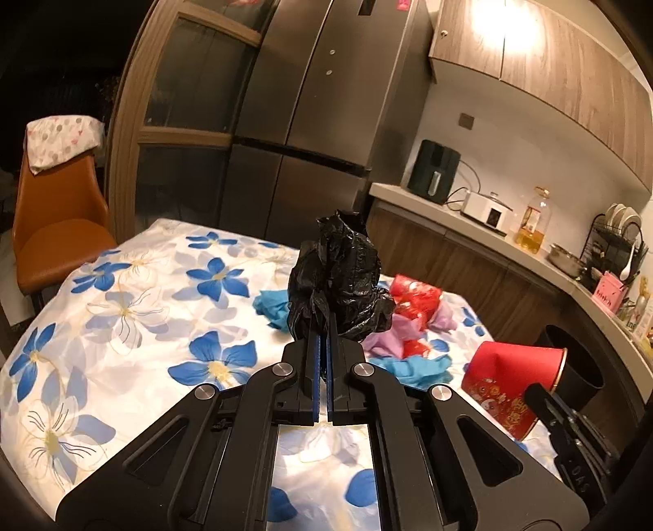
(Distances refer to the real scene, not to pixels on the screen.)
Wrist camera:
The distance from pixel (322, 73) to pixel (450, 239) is 0.82 meters.
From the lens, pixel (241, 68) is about 0.96 meters away.
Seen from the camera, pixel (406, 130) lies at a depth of 1.05 meters.
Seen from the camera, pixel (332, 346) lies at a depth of 0.09 meters.
